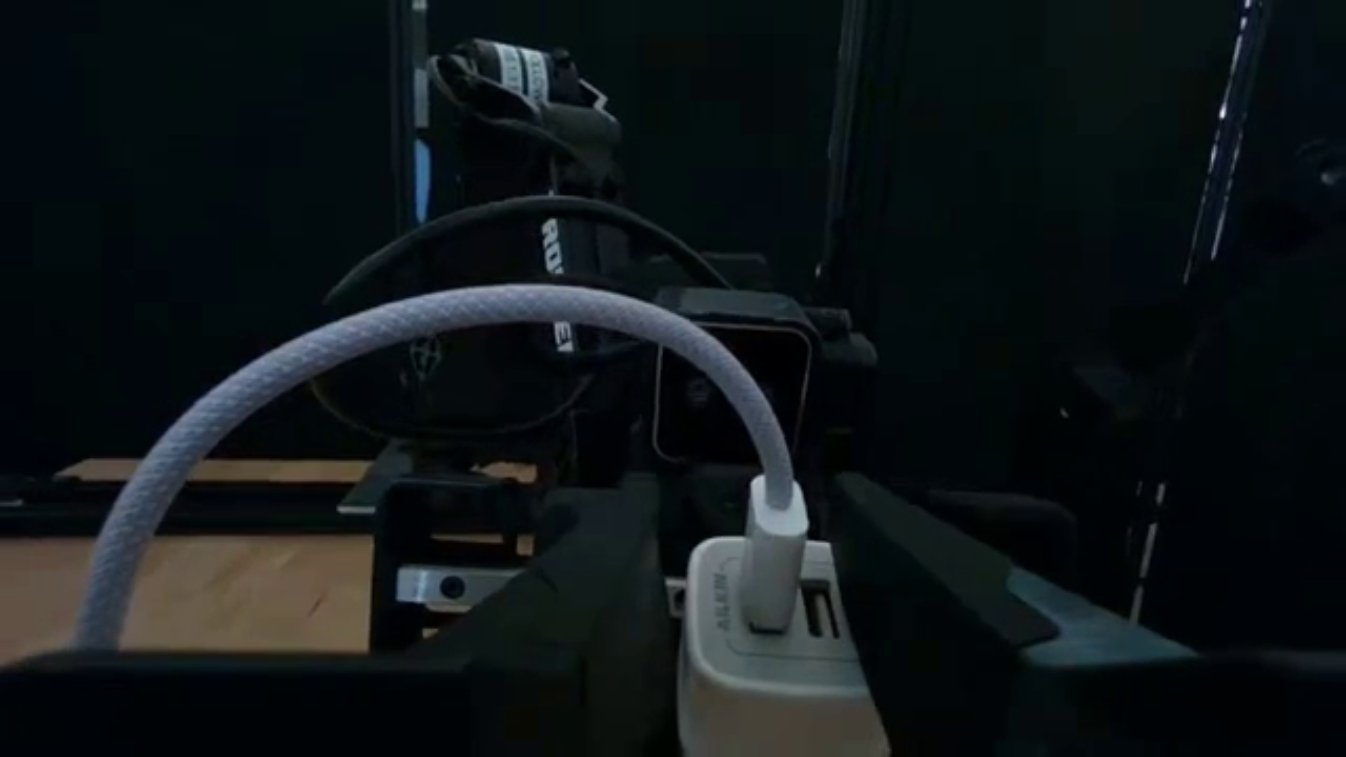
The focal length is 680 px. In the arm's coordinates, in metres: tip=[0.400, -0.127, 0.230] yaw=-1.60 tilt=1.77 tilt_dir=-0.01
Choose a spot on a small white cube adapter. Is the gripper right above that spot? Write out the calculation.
Small white cube adapter: at (772, 692)
Spot straight below the gripper: (733, 571)
Gap right in the image ~ 0.005 m
Gap up in the image ~ -0.021 m
Image right, in the arm's axes = (cos(yaw), sin(yaw)) = (cos(-1.60), sin(-1.60)) = (-0.029, -1.000)
Image up, in the arm's axes = (-sin(yaw), cos(yaw)) = (1.000, -0.029)
Move = gap right * image right + gap up * image up = 0.005 * (-0.029, -1.000) + (-0.021) * (1.000, -0.029) = (-0.021, -0.004) m
Goal = tip + move = (0.400, -0.127) + (-0.021, -0.004) = (0.379, -0.131) m
Distance to move = sqrt((-0.021)**2 + (-0.004)**2) = 0.021 m
Lined up (within 0.02 m)? 0.021 >= 0.02, so no
